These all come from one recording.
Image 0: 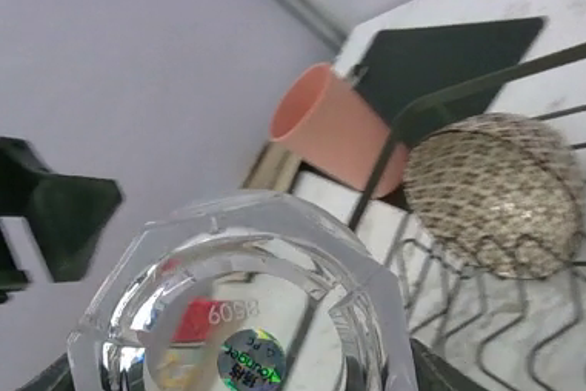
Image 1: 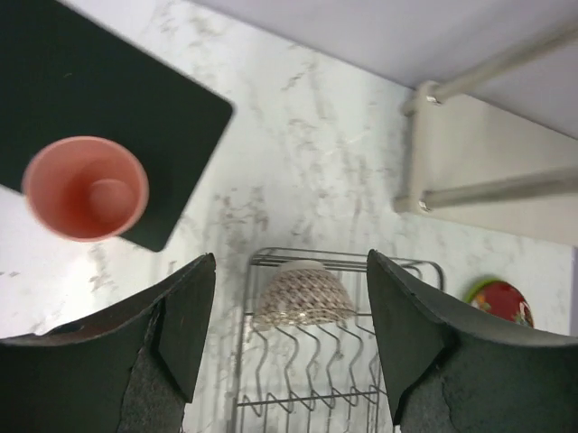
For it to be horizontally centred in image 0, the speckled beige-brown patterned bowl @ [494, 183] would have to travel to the left.
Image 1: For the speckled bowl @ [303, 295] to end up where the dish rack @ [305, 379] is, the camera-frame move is 6 mm right, 142 mm down and 123 mm forward.
